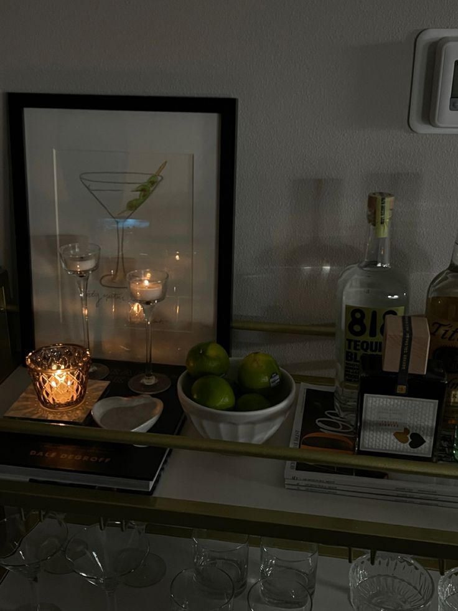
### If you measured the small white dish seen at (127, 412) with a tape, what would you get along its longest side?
0.09 m

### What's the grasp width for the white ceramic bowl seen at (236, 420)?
0.12 m

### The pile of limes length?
0.12 m

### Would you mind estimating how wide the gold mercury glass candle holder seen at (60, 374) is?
0.08 m

